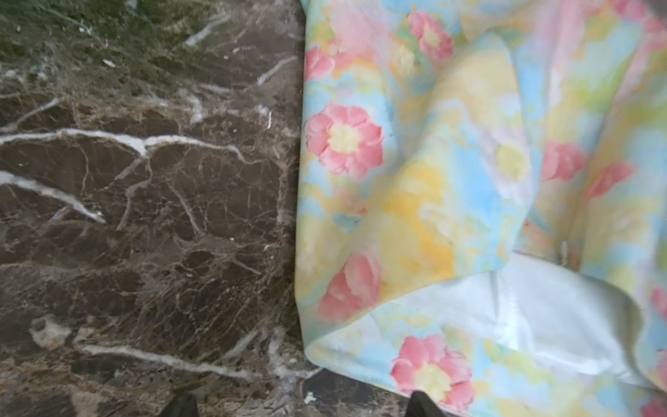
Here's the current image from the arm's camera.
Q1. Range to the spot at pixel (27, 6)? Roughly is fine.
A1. 18 centimetres.

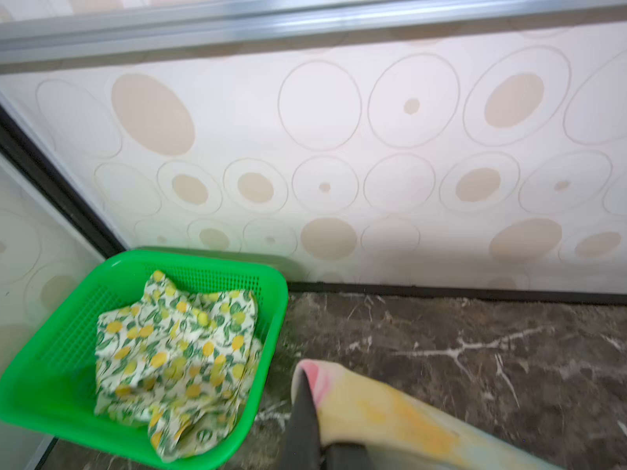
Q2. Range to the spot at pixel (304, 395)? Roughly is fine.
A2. 8 centimetres.

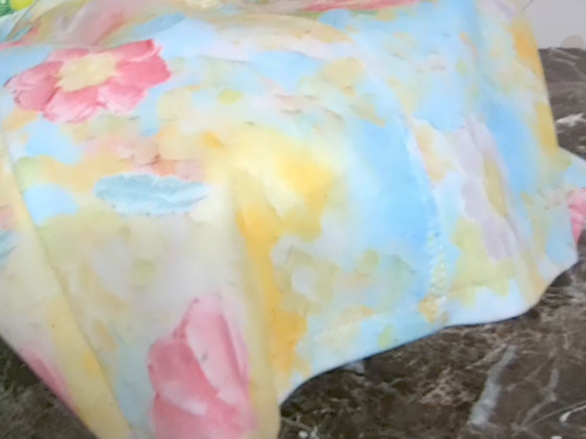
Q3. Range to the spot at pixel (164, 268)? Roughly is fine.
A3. 15 centimetres.

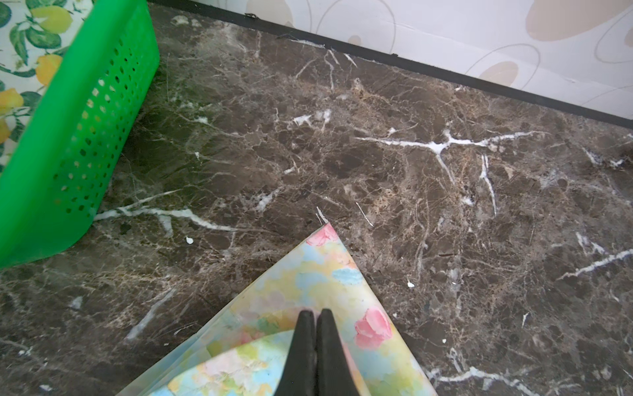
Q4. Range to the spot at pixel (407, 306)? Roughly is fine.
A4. 21 centimetres.

